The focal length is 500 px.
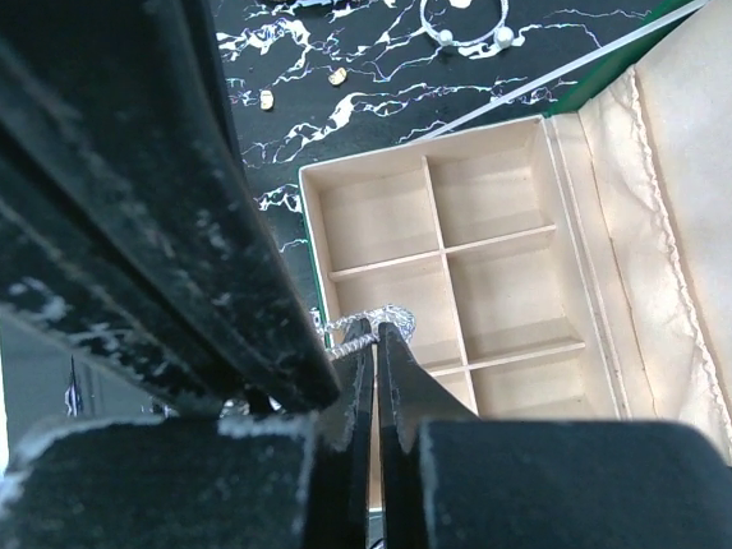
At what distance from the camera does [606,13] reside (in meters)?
0.382

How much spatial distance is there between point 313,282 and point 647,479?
0.360 metres

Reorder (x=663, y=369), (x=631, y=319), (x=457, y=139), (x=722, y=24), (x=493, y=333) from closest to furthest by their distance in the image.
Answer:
(x=722, y=24)
(x=663, y=369)
(x=631, y=319)
(x=457, y=139)
(x=493, y=333)

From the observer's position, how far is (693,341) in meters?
0.255

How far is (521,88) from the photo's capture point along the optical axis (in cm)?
37.9

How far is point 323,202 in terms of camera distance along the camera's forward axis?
1.262ft

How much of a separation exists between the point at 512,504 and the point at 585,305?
0.313 meters

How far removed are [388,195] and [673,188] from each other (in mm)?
191

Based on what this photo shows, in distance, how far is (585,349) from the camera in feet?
1.084

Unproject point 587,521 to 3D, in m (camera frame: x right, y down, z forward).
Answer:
(0.013, 0.015, 0.030)

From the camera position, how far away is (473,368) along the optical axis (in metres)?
0.334

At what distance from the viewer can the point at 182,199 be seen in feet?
0.114

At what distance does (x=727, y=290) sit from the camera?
234 millimetres

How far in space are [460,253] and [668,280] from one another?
0.446ft

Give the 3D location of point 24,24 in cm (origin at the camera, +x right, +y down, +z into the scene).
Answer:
(-1.7, -1.3, 2.5)

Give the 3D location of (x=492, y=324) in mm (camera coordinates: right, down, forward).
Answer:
(92, 37, 363)

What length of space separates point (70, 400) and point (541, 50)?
1.505ft

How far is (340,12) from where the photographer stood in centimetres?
40.7

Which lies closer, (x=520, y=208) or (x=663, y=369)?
(x=663, y=369)

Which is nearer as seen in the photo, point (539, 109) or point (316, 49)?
point (539, 109)

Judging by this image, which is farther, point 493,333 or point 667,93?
point 493,333

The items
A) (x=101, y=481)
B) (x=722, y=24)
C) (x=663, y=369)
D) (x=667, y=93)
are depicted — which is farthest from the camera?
(x=663, y=369)

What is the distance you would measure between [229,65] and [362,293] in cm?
22.1
